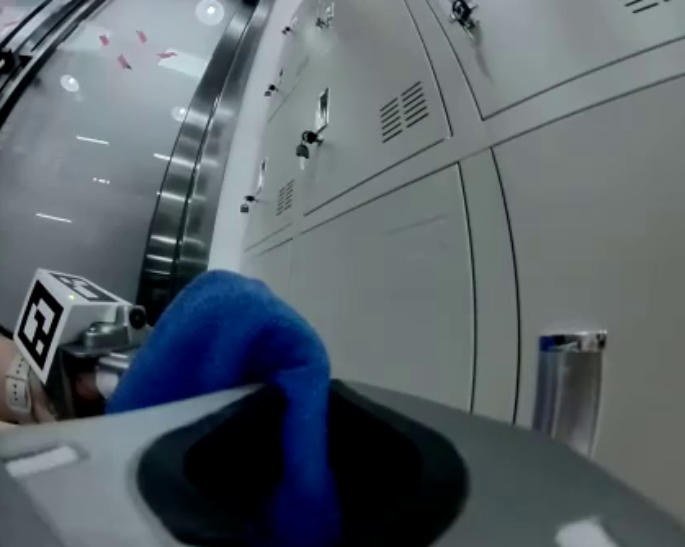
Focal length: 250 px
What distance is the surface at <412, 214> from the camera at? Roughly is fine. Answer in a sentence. The surface at <412, 214> sits about 24 cm away.
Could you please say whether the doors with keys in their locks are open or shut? They are shut
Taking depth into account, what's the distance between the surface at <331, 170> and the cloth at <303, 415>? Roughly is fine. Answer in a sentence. My estimate is 35 cm.
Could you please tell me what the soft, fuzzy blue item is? A blue cloth
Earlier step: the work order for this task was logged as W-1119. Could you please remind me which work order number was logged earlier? The work order logged earlier was W-1119.
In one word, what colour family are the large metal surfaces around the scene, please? Grey
